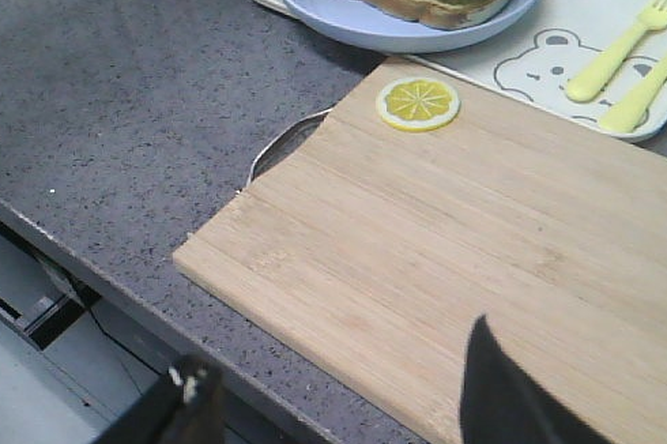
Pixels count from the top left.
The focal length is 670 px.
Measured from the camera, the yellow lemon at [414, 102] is 47.3 centimetres away.
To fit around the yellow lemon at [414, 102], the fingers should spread 5.8 centimetres.
